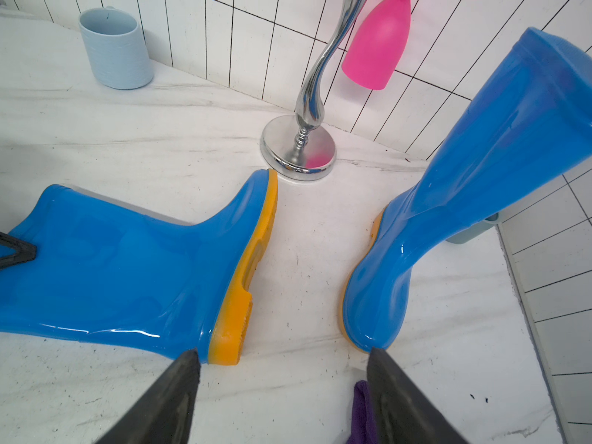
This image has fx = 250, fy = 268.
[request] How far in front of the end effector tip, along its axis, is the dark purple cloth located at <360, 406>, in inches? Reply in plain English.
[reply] Along the tool axis, the dark purple cloth located at <360, 406> sits beyond the tool tip by 3.9 in.
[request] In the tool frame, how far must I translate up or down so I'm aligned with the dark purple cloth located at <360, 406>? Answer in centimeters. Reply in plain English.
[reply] The up/down move of the end effector in its own frame that lines it up with the dark purple cloth located at <360, 406> is 20.5 cm down.
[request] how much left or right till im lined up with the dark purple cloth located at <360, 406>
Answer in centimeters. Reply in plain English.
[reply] The lateral offset of the dark purple cloth located at <360, 406> from the gripper fingertips is 7.8 cm to the right.
